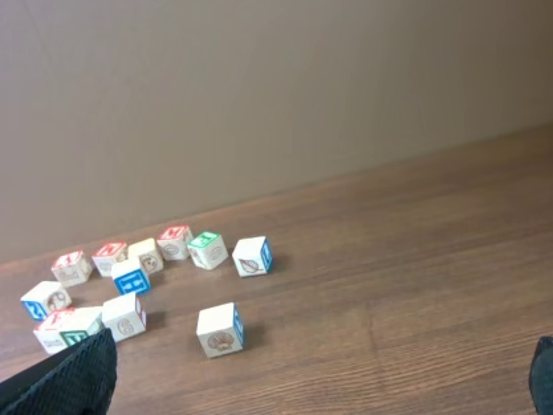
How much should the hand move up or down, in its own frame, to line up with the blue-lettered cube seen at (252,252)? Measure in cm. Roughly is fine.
16 down
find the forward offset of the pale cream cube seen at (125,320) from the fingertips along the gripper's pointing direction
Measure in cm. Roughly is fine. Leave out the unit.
24
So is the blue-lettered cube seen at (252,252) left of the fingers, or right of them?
left
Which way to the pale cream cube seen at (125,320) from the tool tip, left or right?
left
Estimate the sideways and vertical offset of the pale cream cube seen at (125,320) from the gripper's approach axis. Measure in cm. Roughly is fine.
19 left; 20 down
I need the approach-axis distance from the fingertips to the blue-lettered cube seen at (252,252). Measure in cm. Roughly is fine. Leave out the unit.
31
